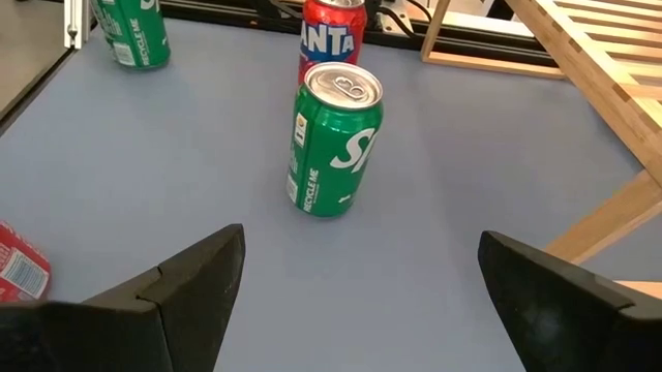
which way to nudge the arm for the green can seen at (333, 140), left or right
Answer: left
how far ahead of the gripper tips is the green can seen at (333, 140) along its axis
Use inches.
Answer: 5.1 inches
In the gripper's frame of reference, is the green can seen at (333, 140) up or down from the jaws' axis, and how much? Use inches.
Answer: up by 0.2 inches
